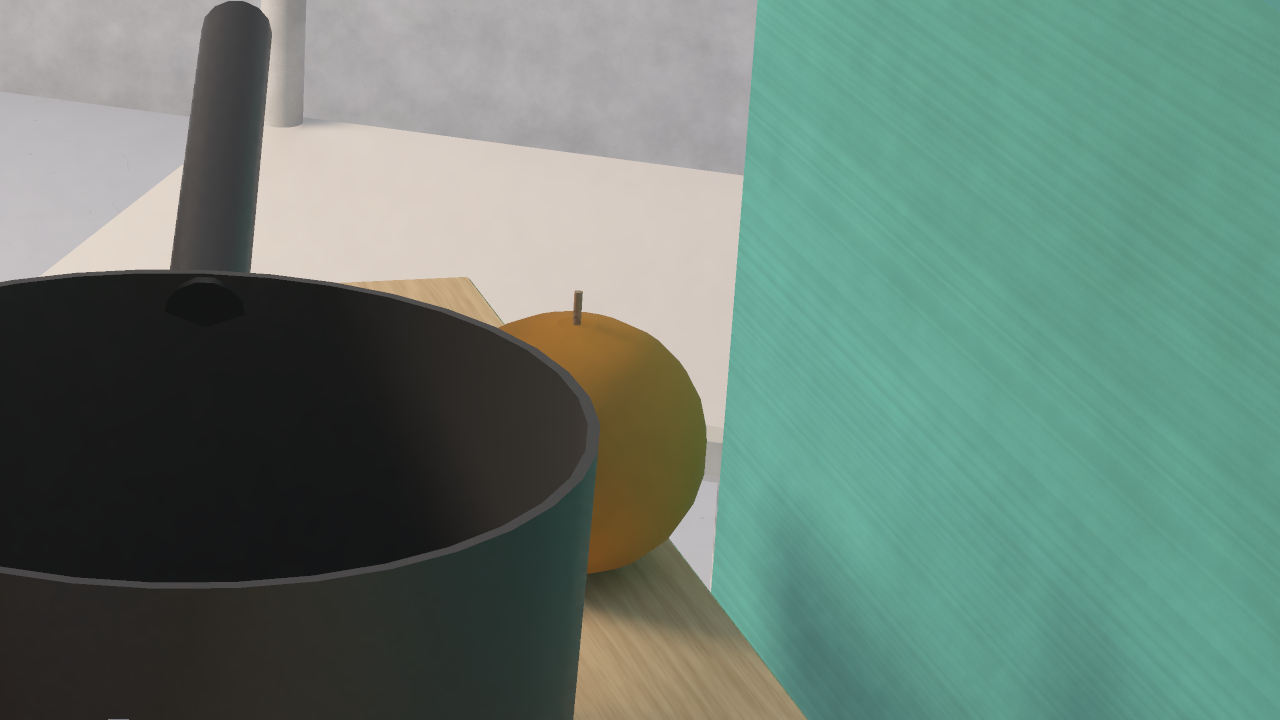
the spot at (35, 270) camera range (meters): 3.113
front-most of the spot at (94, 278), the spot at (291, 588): spot at (291, 588)
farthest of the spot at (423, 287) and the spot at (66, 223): spot at (66, 223)
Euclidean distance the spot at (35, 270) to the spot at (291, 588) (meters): 2.471
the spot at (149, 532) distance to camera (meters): 0.896
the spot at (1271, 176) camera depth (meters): 0.870
